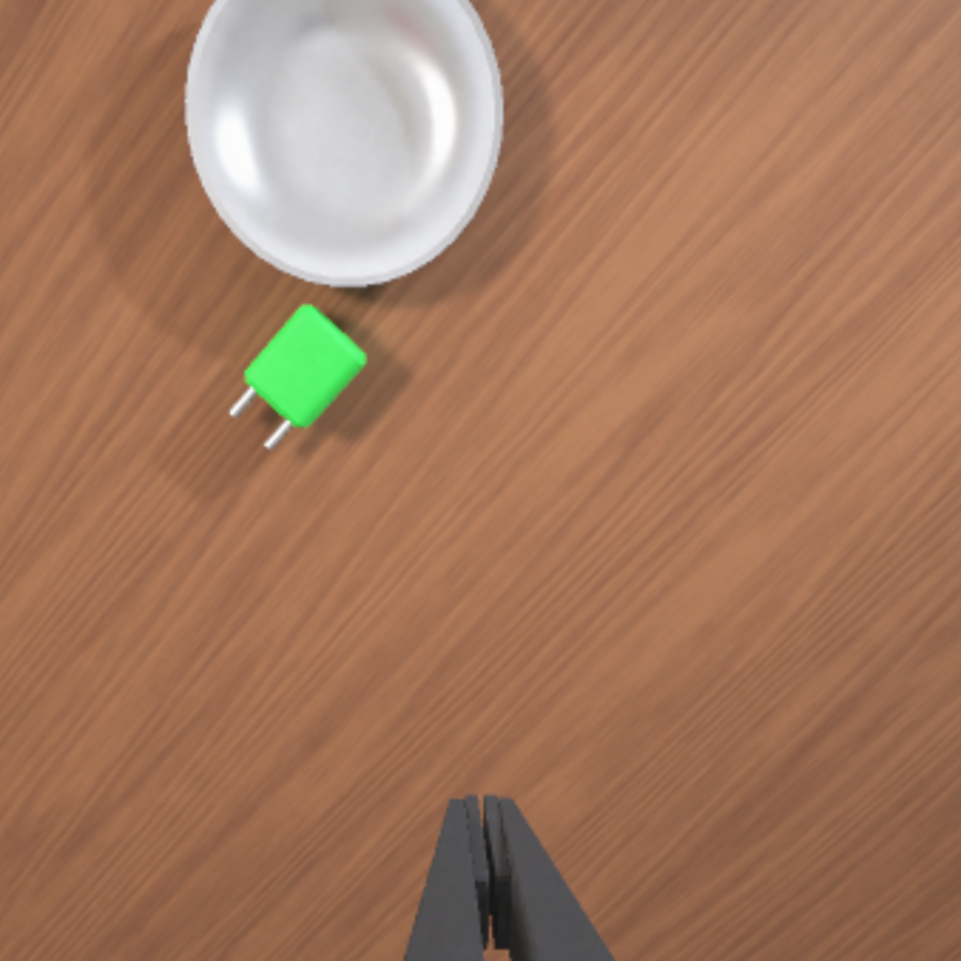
Q1. Hey, is the hand aimed at the plug to within about 44 millimetres? True or false?
A1. False

Q2. what's the forward distance to the bowl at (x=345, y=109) from the fingertips along the gripper's axis
A2. 211 millimetres

Q3. What lateral offset separates the bowl from the gripper's fingertips?
A3. Left: 38 millimetres

Q4. How far is the surface at (x=436, y=177) from where the fingertips are?
A4. 257 millimetres

Q5. distance from camera to the plug?
A5. 304 millimetres

Q6. Looking at the wrist camera feed, what's the up/down separation between the bowl and the gripper's pointing line?
A6. Up: 173 millimetres

